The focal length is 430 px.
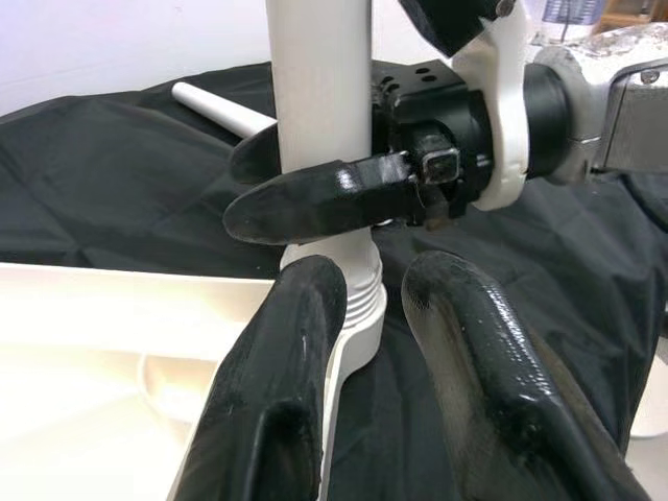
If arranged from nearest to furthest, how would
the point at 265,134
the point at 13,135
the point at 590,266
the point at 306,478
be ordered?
the point at 306,478 → the point at 265,134 → the point at 590,266 → the point at 13,135

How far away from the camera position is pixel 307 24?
0.140 meters

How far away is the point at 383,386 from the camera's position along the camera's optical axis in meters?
0.227

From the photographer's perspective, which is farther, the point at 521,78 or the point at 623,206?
the point at 623,206

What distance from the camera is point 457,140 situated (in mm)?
152

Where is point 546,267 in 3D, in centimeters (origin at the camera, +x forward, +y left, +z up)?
(31.6, -15.4, -1.4)

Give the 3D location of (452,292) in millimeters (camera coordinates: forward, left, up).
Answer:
(76, -20, -8)

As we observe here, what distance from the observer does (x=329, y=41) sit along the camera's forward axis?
14.0 cm

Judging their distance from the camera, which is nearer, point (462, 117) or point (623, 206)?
point (462, 117)

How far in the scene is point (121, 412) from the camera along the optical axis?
211mm

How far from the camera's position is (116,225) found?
14.00 inches

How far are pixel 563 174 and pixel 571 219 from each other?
21.6 cm

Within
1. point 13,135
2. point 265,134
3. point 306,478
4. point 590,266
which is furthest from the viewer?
point 13,135

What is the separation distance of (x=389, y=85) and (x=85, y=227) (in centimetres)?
30.9

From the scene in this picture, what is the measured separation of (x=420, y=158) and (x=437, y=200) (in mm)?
19

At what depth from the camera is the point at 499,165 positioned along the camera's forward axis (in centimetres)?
15.8

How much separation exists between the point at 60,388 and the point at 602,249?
377 millimetres

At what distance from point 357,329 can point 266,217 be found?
0.089 m

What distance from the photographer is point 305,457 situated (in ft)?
0.203

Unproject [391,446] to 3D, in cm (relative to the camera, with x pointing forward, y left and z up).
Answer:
(20.3, -2.5, -9.5)

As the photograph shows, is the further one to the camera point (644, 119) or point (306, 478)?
point (644, 119)

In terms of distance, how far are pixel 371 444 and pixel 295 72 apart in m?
0.169

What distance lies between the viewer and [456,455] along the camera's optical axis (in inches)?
2.70
